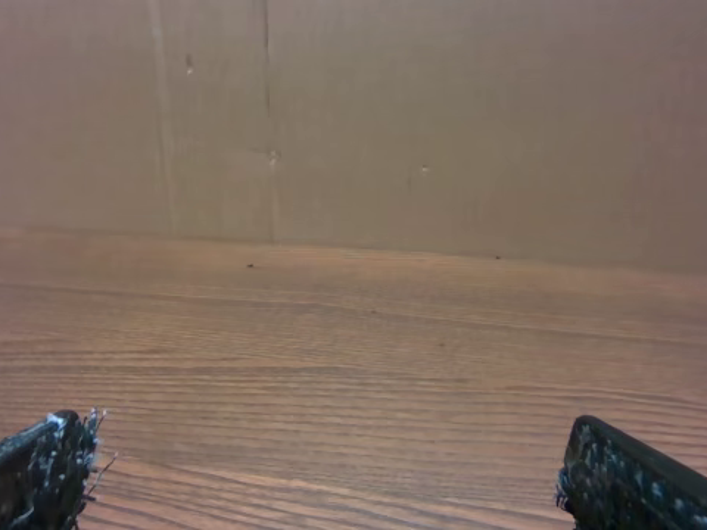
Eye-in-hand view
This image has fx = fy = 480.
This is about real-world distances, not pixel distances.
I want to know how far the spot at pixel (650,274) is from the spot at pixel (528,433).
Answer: 34.8 cm
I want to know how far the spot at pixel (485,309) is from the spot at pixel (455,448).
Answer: 20.0 cm
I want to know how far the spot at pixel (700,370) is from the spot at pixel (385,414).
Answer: 28.2 cm
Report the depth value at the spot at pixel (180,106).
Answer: 59.7 cm
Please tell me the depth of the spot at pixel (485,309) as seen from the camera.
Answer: 50.5 cm
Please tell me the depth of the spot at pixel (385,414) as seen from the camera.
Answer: 36.2 cm
